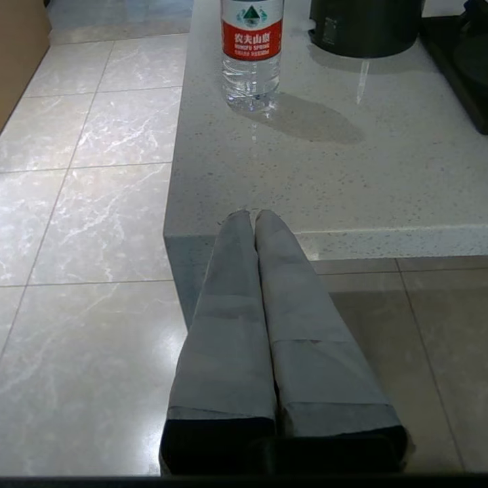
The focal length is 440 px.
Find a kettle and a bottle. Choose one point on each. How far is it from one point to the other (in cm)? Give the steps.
Kettle: pixel (366, 28), depth ≈ 53.0 cm
Bottle: pixel (249, 49), depth ≈ 43.6 cm
Gap in the image plane ≈ 16.6 cm
Depth gap = 53.0 - 43.6 = 9.4 cm
Distance = sqrt(gap in the image plane^2 + depth gap^2) = sqrt(16.6^2 + 9.4^2) = 19.1 cm
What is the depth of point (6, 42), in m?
2.165
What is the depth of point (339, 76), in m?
0.532
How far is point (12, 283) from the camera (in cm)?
146.1
